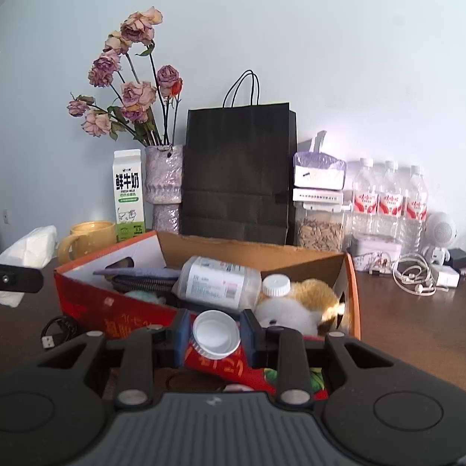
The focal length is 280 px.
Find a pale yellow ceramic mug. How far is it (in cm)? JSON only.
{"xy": [87, 238], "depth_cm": 48.0}
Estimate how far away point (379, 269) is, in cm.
48.0
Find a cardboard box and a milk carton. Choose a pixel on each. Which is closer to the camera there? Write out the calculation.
Cardboard box: pixel (89, 298), depth ~ 26.8 cm
Milk carton: pixel (126, 160), depth ~ 64.1 cm
Compare the depths: 26.8 < 64.1
Closer: cardboard box
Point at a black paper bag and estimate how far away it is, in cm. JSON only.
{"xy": [238, 154], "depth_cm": 58.0}
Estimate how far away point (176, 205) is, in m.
0.69
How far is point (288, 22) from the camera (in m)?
0.52
